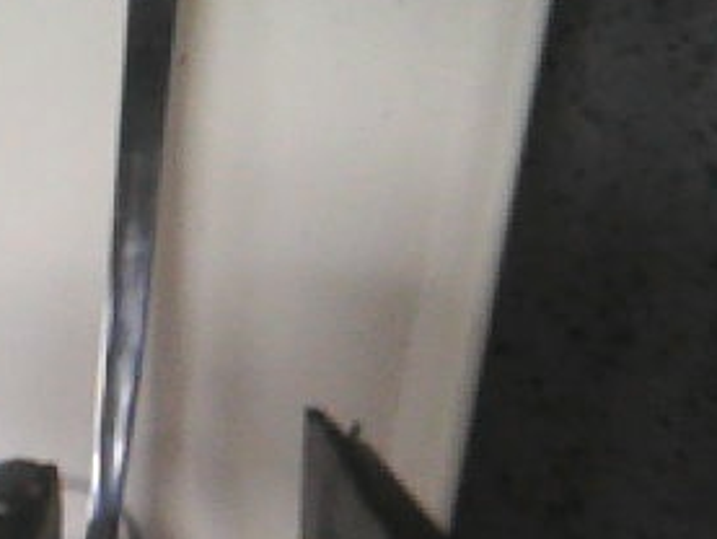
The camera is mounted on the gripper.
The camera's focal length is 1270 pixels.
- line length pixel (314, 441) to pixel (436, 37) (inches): 2.2
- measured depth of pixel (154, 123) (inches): 6.8
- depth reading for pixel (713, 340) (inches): 6.9
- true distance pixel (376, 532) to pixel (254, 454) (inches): 3.3
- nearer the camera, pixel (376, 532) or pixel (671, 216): pixel (376, 532)
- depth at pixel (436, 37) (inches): 6.7
